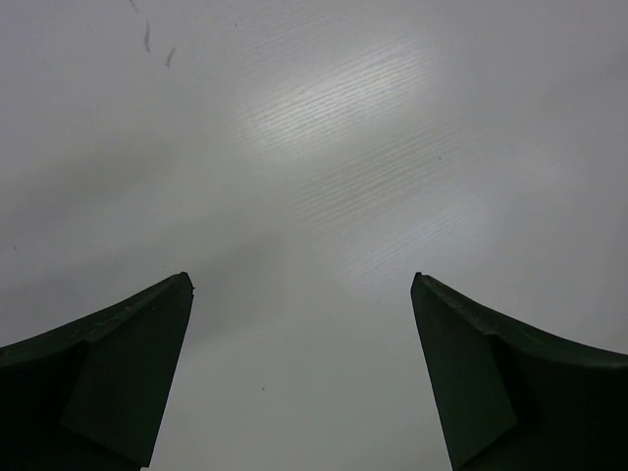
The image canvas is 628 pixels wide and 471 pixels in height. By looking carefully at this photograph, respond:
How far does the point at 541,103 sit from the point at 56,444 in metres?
0.393

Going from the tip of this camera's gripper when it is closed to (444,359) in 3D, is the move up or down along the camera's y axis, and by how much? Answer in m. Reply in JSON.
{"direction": "down", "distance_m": 0.018}

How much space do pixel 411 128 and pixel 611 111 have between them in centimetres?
20.9

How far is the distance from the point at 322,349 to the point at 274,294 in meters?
0.066

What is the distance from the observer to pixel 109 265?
268mm

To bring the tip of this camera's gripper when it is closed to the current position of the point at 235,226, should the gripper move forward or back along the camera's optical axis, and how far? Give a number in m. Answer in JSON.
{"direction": "forward", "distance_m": 0.137}

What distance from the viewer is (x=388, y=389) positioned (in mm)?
352

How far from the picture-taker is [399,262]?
329mm

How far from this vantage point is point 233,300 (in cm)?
29.7

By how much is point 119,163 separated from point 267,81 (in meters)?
0.116

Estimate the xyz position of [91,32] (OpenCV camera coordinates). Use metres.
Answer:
(-0.142, -0.127, 0.238)

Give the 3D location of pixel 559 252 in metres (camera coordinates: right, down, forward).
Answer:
(0.238, 0.016, 0.374)

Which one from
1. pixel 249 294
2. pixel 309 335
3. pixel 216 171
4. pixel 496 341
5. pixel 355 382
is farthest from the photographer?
pixel 355 382

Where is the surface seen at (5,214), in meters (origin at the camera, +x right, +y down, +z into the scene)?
(-0.202, -0.014, 0.246)

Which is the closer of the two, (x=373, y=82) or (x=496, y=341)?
(x=496, y=341)

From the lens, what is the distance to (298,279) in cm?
30.8

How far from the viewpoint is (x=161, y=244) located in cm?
27.5

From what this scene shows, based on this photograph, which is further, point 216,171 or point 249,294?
point 249,294

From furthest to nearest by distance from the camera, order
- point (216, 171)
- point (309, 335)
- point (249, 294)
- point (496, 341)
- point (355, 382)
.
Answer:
1. point (355, 382)
2. point (309, 335)
3. point (249, 294)
4. point (216, 171)
5. point (496, 341)

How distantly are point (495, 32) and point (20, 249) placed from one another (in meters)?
0.388

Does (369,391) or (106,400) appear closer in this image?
(106,400)

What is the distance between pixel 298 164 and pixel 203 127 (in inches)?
2.85

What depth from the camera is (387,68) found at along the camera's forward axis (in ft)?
0.961

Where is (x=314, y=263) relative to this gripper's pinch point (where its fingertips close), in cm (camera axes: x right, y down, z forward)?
(0.4, 0.3, 16.0)

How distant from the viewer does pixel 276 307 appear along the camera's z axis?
1.009 ft

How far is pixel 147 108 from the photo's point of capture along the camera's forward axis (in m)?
0.255

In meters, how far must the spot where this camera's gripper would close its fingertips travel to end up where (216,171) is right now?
0.156
